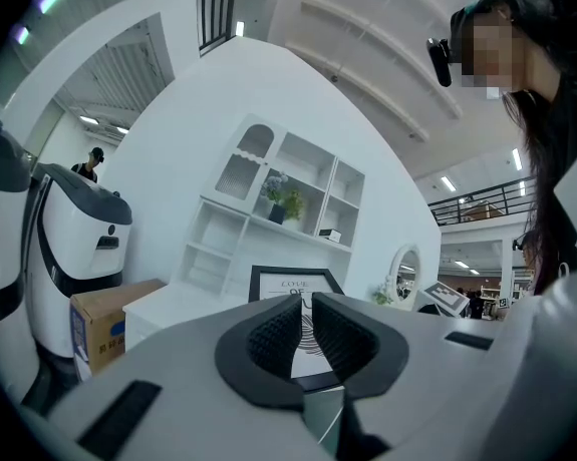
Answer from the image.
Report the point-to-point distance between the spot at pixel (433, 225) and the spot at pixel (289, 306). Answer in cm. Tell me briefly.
Looks like 280.9 cm.
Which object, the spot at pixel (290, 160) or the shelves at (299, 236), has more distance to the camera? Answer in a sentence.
That's the spot at pixel (290, 160).
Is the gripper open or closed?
Open, at least partly
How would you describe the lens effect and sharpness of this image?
It has strong wide-angle distortion and looks somewhat soft, with dark corners.
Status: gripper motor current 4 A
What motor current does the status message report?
4 A
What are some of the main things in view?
Gripper, framed print, shelving, plants, cardboard box, round mirror, people
